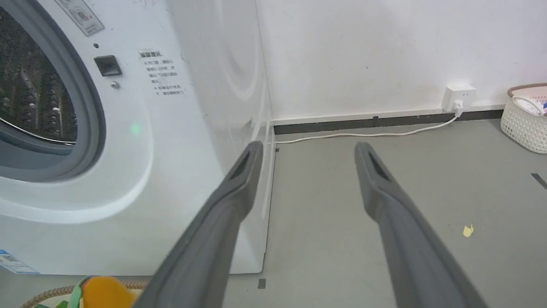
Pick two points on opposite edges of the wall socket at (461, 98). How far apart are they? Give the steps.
Real size ≈ 11.4 cm
Opposite edges: (443, 98), (474, 98)
Size in the image = 474 - 443 = 31 px
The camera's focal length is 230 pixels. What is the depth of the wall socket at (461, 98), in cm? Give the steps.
Distance from the camera = focal length × real size / size in the image = 230 × 11.4 / 31 = 84.6 cm
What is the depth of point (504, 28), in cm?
73.7
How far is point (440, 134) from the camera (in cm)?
86.5
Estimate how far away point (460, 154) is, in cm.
77.4
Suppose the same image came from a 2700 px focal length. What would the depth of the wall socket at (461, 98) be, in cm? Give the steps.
Distance from the camera = focal length × real size / size in the image = 2700 × 11.4 / 31 = 992.9 cm
